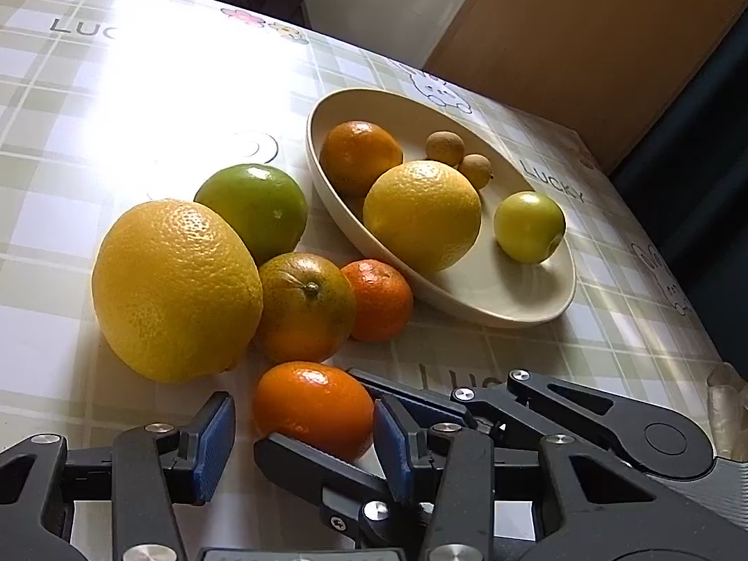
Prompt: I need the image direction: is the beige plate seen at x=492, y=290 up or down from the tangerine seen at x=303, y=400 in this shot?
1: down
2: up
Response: 2

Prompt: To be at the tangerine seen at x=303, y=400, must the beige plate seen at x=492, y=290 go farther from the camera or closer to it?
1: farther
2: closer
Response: 2

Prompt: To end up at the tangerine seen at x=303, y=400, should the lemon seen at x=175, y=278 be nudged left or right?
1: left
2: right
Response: 2

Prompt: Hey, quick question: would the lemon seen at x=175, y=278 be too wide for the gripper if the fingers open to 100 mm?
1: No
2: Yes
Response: 1

